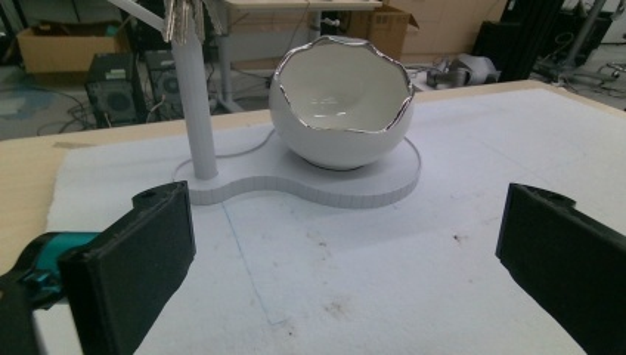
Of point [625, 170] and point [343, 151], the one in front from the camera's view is point [343, 151].
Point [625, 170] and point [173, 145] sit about 53.4 centimeters from each other.
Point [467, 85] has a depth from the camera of 229.8 centimeters.
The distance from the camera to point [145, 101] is 147.1 centimeters.
